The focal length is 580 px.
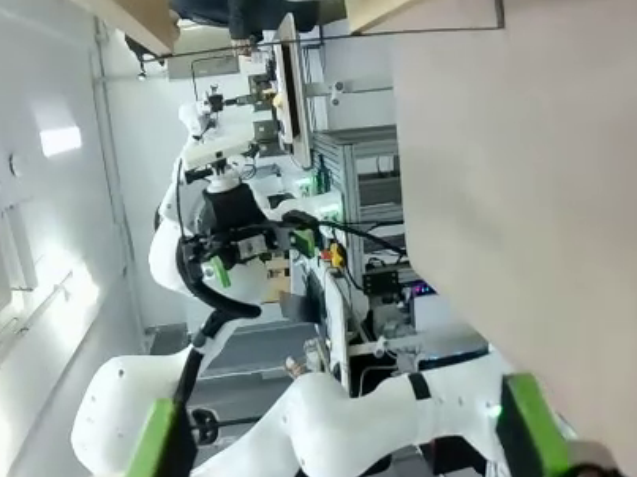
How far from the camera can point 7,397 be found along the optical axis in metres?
2.897

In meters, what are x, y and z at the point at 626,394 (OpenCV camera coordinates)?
(0.257, 0.127, 0.419)

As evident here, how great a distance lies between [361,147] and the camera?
2.629m

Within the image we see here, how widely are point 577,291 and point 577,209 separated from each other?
0.245 ft

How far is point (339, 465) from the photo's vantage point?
0.725m

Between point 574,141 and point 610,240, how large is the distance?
0.093 m

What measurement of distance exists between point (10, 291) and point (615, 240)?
3464mm

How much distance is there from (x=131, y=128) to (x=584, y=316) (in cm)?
498.6

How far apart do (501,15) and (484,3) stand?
0.046 meters

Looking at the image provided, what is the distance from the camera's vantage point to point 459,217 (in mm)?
792

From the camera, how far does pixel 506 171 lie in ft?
2.022

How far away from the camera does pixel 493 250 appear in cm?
68.4

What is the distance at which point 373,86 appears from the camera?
2.804 meters

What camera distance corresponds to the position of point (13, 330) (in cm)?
310.9

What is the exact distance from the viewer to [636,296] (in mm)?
400

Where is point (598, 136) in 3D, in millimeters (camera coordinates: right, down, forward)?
(228, -81, 426)

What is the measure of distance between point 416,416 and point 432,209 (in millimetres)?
328

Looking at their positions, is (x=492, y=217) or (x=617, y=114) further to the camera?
(x=492, y=217)

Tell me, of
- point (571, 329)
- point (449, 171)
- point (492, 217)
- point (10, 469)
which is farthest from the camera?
point (10, 469)

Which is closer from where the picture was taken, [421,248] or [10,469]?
[421,248]

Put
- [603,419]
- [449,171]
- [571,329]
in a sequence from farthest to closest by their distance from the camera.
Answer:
[449,171] → [571,329] → [603,419]

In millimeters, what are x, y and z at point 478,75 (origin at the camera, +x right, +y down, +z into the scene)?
(192, -193, 653)

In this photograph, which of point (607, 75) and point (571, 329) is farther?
point (571, 329)
